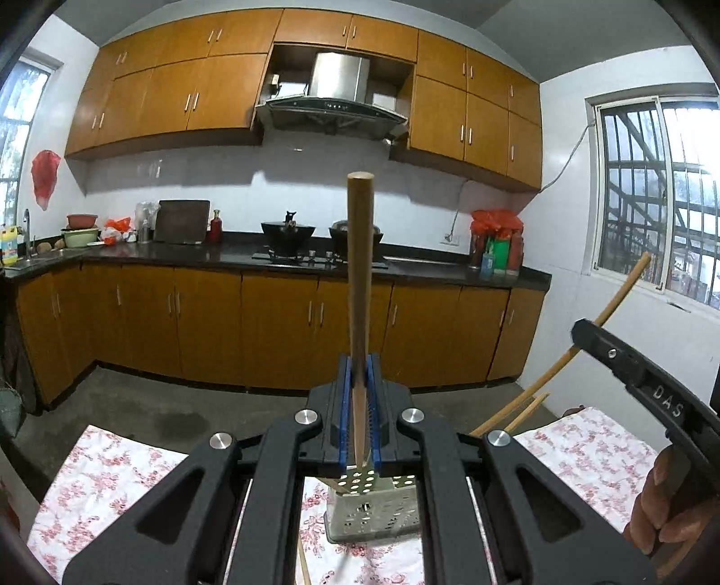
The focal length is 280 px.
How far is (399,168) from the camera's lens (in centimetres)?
183.3

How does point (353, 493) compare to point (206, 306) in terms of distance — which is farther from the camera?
point (206, 306)

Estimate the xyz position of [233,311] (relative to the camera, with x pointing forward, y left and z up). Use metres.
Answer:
(1.297, 0.631, -0.095)

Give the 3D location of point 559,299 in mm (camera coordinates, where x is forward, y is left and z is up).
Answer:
(1546, -1368, -47)

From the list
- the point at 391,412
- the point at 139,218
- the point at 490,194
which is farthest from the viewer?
the point at 490,194

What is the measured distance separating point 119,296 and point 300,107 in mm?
1455

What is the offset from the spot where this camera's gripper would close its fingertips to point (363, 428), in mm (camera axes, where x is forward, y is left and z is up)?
(-10, -2, -30)

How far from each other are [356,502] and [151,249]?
5.777ft

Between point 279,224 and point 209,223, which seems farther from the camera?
point 209,223

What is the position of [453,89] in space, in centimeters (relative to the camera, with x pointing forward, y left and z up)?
(138.5, -61.6, 132.8)

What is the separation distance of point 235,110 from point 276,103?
9.93 inches

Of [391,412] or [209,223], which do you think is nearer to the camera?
[391,412]

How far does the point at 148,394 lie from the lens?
1171 millimetres

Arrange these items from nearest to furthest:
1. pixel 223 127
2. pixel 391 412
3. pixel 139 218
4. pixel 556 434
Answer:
1. pixel 391 412
2. pixel 556 434
3. pixel 223 127
4. pixel 139 218

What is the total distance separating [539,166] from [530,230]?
1.708ft

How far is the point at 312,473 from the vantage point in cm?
6.3

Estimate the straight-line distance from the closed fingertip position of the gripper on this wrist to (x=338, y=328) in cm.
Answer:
131.0

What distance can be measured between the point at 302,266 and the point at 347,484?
1.180m

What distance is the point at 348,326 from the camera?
143.1 cm

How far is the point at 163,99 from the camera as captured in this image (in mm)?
1063

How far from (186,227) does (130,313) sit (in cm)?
71.2

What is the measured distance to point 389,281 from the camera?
4.646 ft

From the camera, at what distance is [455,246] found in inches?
80.70

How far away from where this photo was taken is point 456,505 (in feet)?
0.139

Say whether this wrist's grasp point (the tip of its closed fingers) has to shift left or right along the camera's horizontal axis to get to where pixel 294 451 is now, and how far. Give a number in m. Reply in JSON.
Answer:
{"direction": "left", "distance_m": 0.017}

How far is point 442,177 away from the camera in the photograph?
190.2 centimetres

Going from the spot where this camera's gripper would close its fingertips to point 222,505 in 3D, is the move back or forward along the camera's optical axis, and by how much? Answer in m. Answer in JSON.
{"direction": "back", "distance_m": 0.086}
